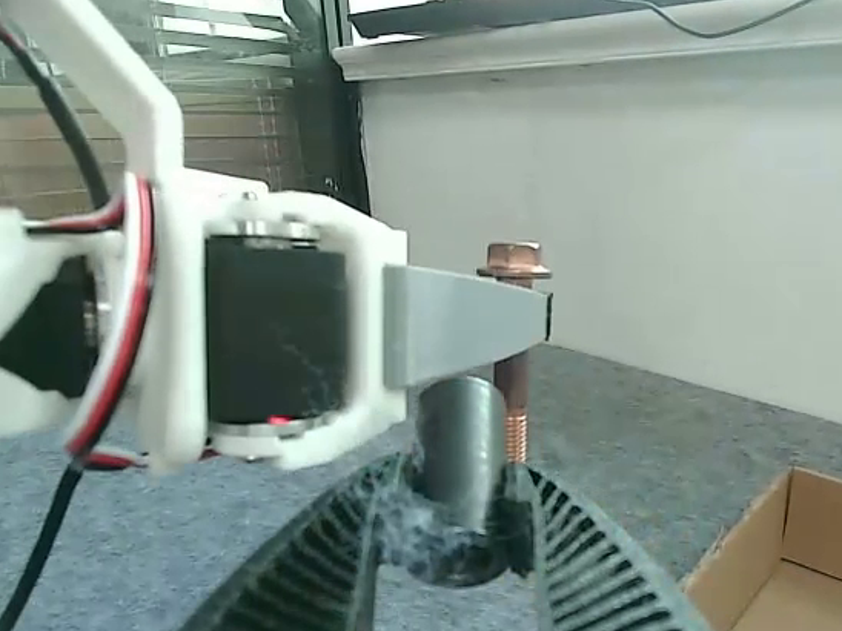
I'm wondering whether the sleeve is less wide than 3 cm. True or false?
Answer: true
Work out how far the sleeve is from the camera's viewpoint. In cm, please.
Answer: ~11.3 cm
